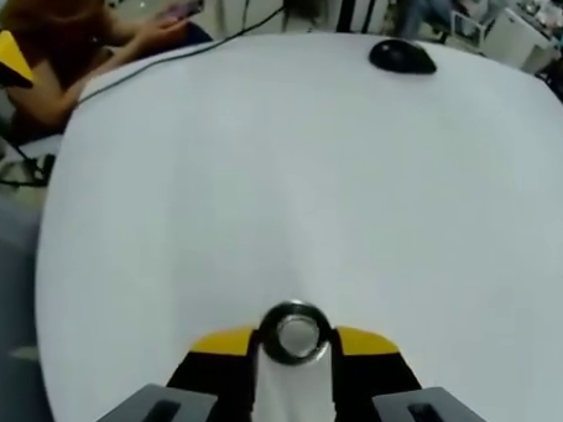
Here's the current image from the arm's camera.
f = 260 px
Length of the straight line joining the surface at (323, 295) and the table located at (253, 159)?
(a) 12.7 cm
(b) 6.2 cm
a
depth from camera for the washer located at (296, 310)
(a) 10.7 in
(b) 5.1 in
b
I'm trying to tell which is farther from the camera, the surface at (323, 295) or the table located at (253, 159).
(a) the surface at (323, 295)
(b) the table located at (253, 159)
b
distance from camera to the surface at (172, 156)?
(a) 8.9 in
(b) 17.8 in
a
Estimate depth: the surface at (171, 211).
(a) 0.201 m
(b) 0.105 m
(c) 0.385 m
a
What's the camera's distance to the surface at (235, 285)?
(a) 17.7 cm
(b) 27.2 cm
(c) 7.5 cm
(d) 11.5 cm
a
